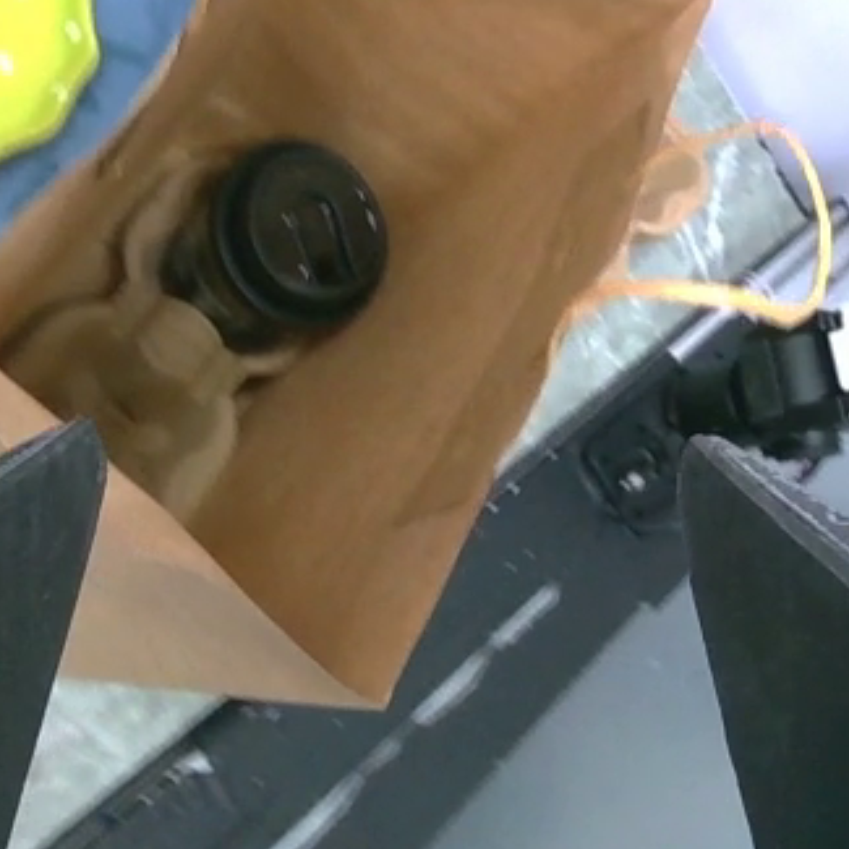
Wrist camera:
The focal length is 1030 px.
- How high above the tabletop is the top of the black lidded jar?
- 12.4 centimeters
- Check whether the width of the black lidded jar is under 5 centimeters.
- No
